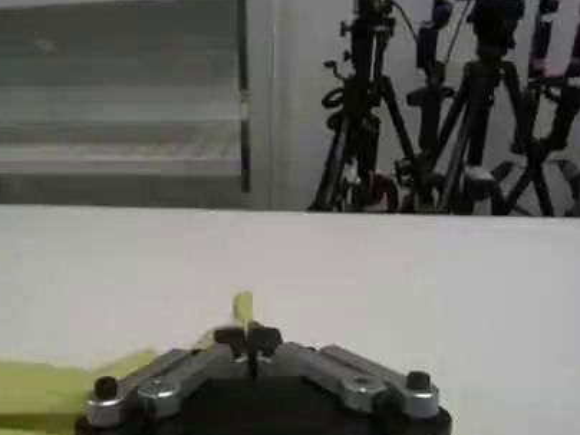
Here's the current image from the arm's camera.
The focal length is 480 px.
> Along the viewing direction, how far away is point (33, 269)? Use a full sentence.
Looking through the camera, point (33, 269) is about 44.4 cm away.
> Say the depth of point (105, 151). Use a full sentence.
The distance between the camera and point (105, 151) comes out to 111.7 cm.
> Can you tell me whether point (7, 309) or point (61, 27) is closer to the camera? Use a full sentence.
Looking at point (7, 309) and point (61, 27), the camera sits closer to point (7, 309).
